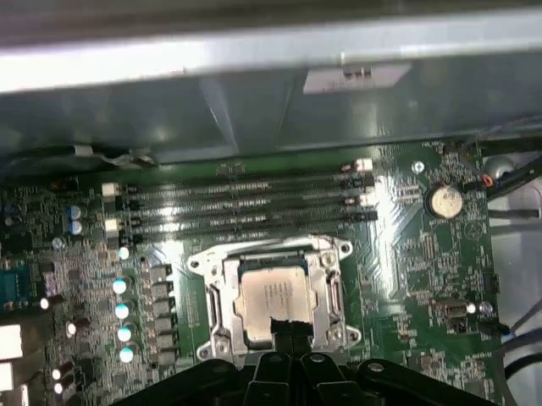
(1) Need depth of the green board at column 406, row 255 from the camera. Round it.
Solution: 0.22 metres
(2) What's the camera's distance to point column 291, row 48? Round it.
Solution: 0.06 metres
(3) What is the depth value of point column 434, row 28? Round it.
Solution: 0.06 metres
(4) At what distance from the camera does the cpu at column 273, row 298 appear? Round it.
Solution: 0.20 metres
